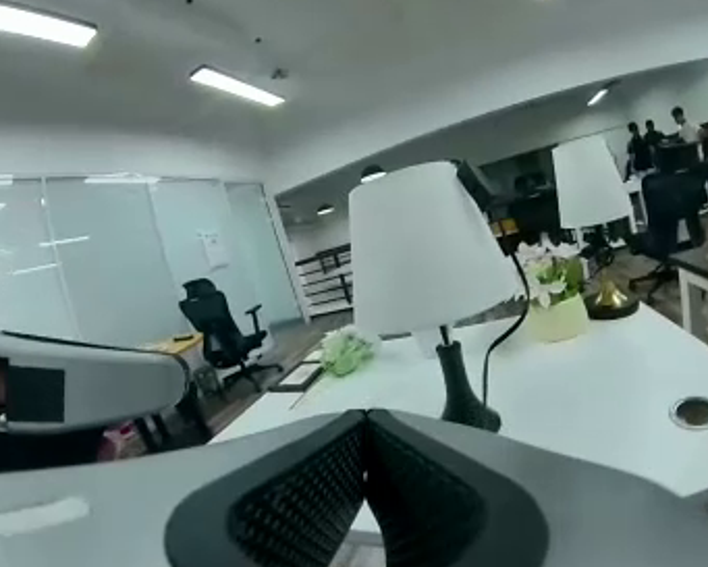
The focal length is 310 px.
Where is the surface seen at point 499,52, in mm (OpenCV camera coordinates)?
(1737, -2781, 2983)

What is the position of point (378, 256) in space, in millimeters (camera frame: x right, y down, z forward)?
(27, -29, 336)

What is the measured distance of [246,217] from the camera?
4275mm

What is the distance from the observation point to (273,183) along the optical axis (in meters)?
4.660

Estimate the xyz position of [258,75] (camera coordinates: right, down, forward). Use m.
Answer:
(-1.302, -2.711, 3.568)

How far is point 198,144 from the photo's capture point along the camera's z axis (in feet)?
12.331

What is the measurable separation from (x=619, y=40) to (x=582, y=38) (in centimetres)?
49.9

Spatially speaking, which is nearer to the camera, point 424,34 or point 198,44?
point 198,44

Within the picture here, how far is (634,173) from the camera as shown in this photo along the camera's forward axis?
109.92 inches

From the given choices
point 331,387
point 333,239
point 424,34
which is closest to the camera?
point 331,387

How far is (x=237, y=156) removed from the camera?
14.524ft

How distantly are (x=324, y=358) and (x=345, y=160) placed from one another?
3875 millimetres

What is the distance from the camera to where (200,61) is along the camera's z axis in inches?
114.06

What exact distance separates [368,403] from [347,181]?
178.12 inches

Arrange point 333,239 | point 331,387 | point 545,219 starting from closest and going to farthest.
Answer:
point 331,387
point 545,219
point 333,239

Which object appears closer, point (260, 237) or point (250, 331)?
point (250, 331)

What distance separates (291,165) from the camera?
445.9cm

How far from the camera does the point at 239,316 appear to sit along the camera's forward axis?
3723 mm

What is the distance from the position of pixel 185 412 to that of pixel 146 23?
3.461 meters

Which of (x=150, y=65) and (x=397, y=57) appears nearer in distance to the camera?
(x=150, y=65)

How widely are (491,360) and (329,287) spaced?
13.915ft

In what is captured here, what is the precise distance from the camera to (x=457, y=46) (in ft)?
10.212

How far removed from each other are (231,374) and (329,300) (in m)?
2.077
